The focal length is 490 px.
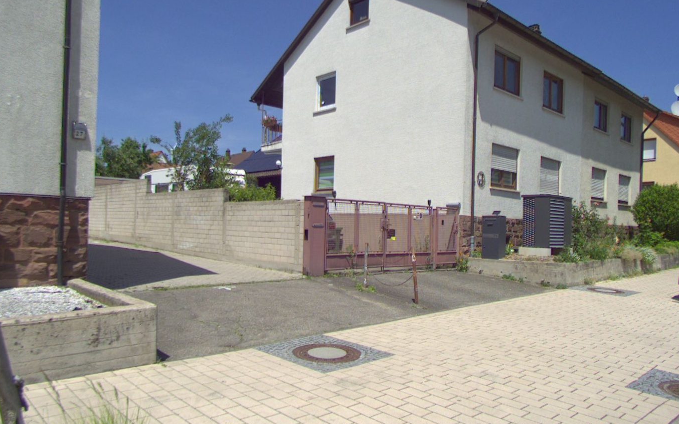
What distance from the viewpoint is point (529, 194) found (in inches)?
556

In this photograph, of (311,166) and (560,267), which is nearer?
(560,267)

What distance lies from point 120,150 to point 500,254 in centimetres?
2756

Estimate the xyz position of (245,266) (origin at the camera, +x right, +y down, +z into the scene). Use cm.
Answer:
(-221, 124, 1147)

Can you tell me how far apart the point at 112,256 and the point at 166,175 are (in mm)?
4444

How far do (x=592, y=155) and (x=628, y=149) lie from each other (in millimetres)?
4500

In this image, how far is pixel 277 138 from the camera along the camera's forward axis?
20.6 metres

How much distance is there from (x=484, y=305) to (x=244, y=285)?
170 inches

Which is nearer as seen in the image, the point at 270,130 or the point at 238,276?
the point at 238,276

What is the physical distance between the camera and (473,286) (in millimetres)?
11013

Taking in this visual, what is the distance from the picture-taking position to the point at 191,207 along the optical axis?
14.2 metres

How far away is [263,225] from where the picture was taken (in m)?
11.5

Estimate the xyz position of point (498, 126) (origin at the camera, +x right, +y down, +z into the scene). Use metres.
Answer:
(4.80, -2.47, 15.33)

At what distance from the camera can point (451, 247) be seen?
14.2 metres

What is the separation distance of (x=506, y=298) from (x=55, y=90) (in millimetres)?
8440

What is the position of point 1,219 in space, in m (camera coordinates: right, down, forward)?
(-4.46, 0.09, 6.31)

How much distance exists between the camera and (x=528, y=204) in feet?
55.1

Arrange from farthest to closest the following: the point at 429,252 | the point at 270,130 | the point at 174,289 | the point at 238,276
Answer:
the point at 270,130 → the point at 429,252 → the point at 238,276 → the point at 174,289

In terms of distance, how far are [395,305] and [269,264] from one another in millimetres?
3856

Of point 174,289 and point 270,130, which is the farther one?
point 270,130

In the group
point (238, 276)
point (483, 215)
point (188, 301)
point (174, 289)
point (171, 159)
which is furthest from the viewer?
point (171, 159)

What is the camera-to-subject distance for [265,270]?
10.8 metres

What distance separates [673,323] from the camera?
792 centimetres
